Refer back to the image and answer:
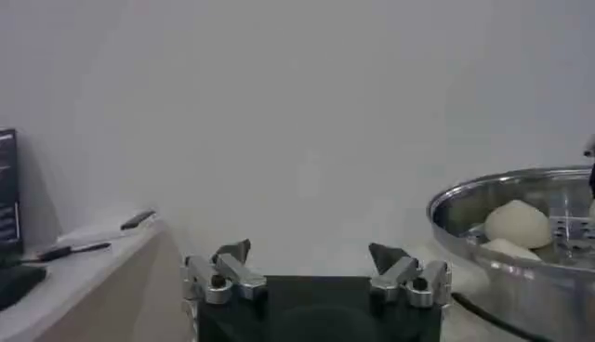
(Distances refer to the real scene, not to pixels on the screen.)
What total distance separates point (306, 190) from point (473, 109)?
367 millimetres

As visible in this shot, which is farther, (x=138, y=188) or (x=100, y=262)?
(x=138, y=188)

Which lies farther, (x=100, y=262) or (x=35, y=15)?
(x=35, y=15)

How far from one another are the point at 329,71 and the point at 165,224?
1.550 ft

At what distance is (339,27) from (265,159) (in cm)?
29.3

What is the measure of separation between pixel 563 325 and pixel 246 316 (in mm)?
266

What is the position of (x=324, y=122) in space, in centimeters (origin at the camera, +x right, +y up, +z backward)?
(5.9, 9.8, -61.4)

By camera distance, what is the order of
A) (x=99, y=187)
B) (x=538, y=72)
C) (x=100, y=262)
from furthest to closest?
(x=99, y=187)
(x=538, y=72)
(x=100, y=262)

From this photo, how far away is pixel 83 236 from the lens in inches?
23.41

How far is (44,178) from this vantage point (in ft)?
2.137

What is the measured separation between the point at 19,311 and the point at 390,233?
0.606 meters

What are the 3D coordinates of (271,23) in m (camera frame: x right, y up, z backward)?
(-0.047, 0.282, -0.584)

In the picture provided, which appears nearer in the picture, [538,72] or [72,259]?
[72,259]

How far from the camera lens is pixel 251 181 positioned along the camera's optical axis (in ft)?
2.101

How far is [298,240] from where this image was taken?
660mm

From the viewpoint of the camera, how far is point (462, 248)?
0.979 feet

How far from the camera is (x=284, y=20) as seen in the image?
58.2 cm

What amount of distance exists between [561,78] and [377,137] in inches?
14.03

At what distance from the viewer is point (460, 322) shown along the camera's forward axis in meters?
0.310

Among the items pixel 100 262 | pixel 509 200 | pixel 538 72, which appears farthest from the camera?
pixel 538 72

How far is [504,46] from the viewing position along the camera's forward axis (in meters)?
0.571

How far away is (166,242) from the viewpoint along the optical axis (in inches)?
26.43

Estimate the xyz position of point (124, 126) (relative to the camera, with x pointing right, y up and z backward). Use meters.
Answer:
(-0.353, 0.092, -0.629)
